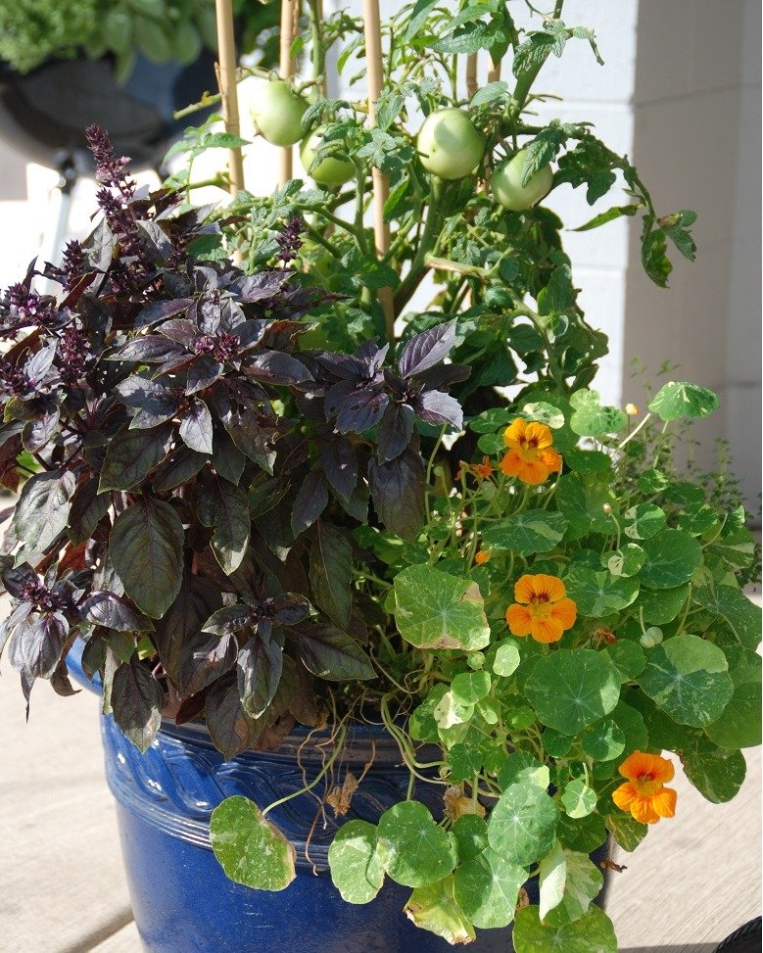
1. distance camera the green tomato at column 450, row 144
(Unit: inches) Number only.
48.3
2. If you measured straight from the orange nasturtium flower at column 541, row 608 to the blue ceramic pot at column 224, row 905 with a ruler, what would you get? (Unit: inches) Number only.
13.0
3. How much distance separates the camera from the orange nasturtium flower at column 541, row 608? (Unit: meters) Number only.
1.137
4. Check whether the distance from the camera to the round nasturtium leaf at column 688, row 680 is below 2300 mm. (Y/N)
Y.
